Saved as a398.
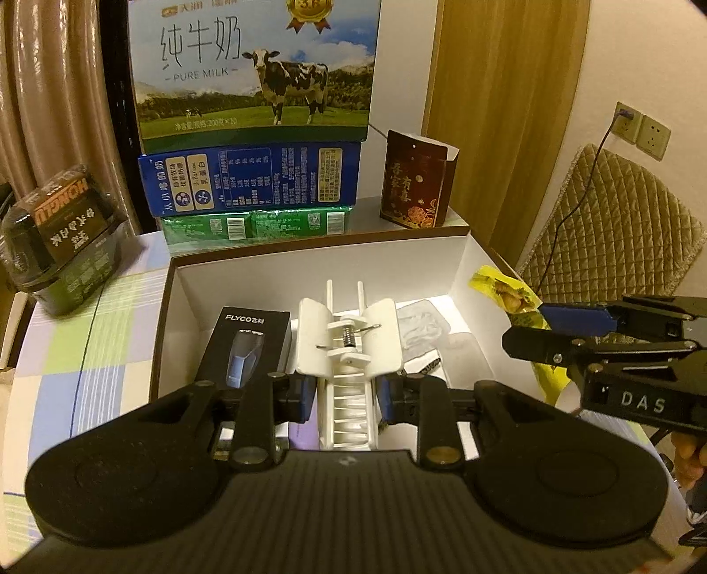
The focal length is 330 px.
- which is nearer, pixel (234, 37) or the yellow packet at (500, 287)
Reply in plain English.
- The yellow packet at (500, 287) is closer to the camera.
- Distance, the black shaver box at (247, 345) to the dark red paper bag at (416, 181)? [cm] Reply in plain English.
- 35.5 centimetres or so.
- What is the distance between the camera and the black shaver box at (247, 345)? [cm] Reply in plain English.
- I'd estimate 32.1 centimetres.
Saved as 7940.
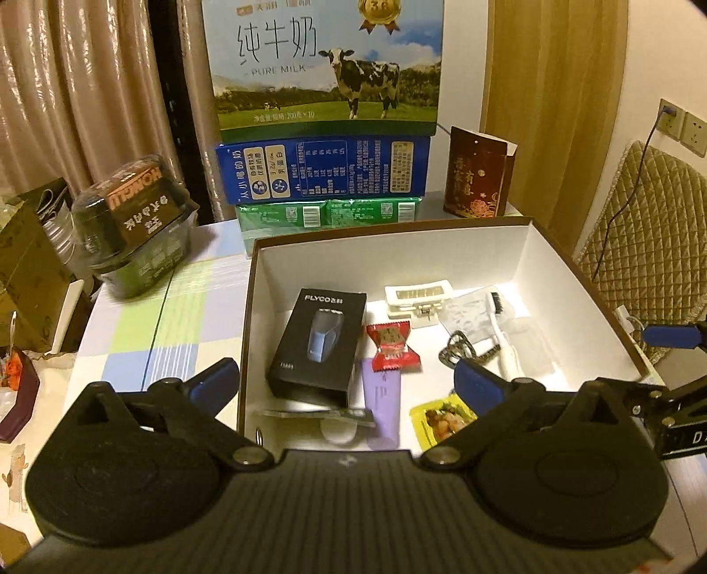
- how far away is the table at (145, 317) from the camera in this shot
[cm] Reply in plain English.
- Close to 41.9 centimetres.
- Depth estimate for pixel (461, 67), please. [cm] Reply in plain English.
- About 56.9 centimetres from the camera.
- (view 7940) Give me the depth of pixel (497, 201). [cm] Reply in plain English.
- About 51.0 centimetres.
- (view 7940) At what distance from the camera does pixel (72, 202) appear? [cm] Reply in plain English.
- About 104.4 centimetres.
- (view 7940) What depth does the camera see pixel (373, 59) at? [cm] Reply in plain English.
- Close to 31.3 centimetres.
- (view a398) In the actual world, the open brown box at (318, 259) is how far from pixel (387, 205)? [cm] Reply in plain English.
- About 26.2 centimetres.
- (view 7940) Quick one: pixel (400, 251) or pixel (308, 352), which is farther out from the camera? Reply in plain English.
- Farther: pixel (400, 251)
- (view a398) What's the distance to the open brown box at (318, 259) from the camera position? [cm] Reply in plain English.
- That's 35.4 centimetres.
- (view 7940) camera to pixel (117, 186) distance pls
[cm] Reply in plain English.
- I'd say 35.5 centimetres.
